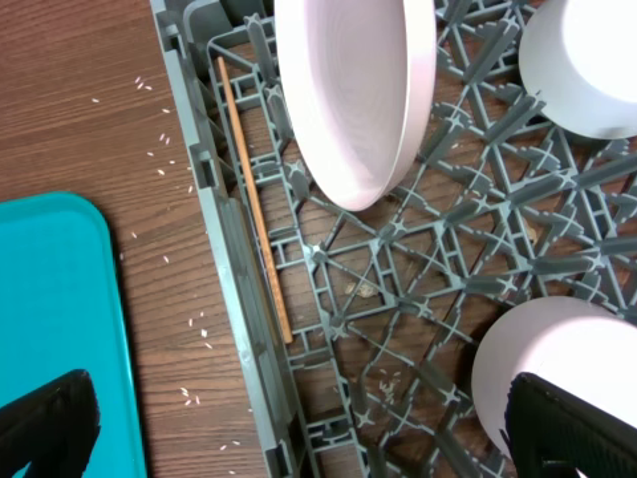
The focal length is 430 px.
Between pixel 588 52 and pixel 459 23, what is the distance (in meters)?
0.11

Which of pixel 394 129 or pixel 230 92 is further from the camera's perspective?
pixel 230 92

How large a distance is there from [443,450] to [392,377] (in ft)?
0.20

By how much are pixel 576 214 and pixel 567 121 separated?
0.256 feet

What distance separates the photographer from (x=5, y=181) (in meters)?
0.38

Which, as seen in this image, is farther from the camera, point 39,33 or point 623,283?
point 39,33

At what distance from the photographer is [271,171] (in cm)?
35.1

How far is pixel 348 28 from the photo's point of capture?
264 mm

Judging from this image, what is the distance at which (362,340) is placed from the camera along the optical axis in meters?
0.35

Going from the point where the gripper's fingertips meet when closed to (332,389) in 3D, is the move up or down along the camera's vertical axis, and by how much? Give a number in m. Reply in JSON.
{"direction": "down", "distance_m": 0.084}

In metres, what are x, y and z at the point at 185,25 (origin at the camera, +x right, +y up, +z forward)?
(-0.099, 0.158, 0.312)

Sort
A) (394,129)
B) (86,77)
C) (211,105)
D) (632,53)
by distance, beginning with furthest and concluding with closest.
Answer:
(86,77), (211,105), (632,53), (394,129)

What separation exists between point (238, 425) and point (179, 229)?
0.559ft

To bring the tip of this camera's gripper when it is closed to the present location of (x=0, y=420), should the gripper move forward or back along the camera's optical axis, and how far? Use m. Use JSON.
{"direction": "back", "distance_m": 0.027}

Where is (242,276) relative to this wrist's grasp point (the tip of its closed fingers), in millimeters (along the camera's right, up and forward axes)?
(-45, 10, 182)

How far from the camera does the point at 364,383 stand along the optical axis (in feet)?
1.13

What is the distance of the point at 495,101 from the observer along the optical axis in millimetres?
351

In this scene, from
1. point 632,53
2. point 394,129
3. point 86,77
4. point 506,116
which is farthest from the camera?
point 86,77

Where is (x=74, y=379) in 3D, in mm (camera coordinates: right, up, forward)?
(-50, -29, 86)

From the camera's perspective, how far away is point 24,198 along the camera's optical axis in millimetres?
374

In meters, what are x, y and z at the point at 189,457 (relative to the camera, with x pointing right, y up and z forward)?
(-0.106, -0.179, 0.348)

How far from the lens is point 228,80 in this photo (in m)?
0.35

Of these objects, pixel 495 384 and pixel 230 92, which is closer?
pixel 495 384

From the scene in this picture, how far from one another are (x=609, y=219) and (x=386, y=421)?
0.23 metres

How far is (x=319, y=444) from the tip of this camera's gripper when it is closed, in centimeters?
26.4

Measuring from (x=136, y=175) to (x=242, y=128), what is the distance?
0.10m

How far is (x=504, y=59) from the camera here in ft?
1.12
